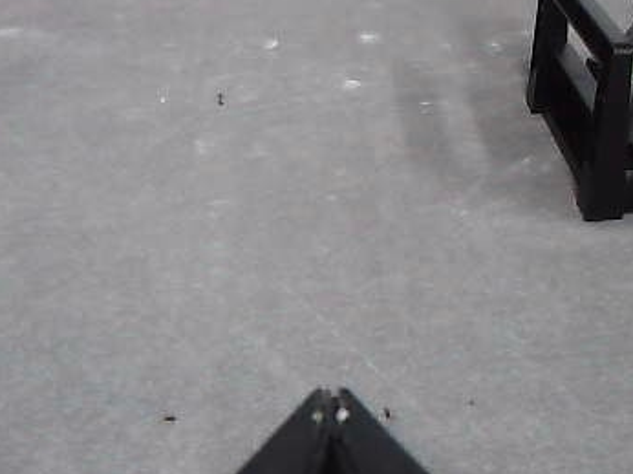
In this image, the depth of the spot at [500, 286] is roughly 32.3 cm.
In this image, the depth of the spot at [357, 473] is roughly 10.0 cm.
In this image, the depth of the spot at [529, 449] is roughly 25.6 cm.
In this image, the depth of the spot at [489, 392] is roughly 27.7 cm.
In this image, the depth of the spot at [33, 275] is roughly 34.5 cm.
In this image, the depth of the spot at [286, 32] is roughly 56.2 cm.
